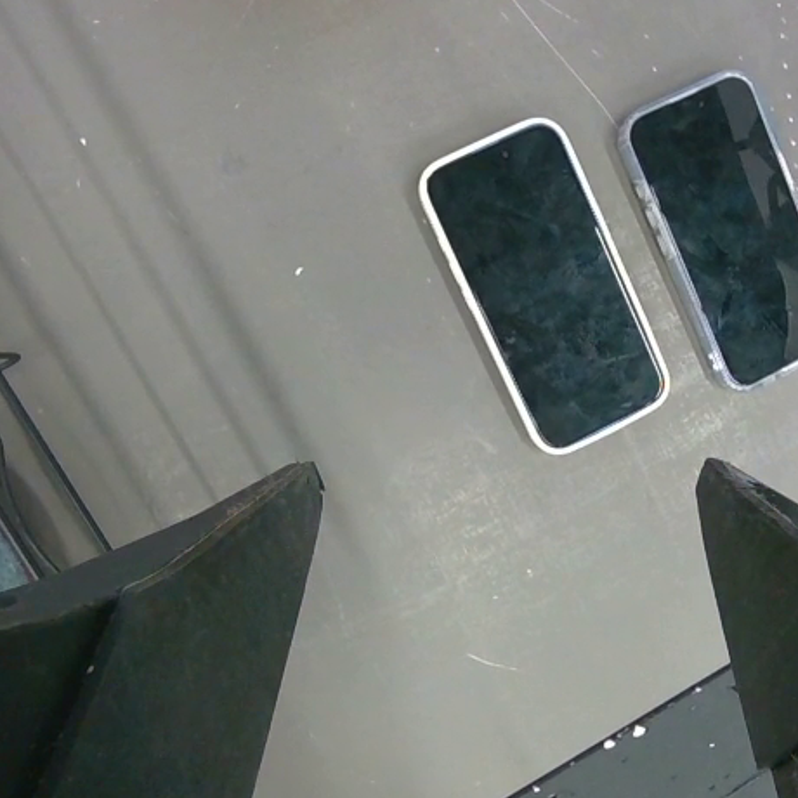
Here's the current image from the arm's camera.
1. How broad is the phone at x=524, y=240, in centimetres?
7.6 centimetres
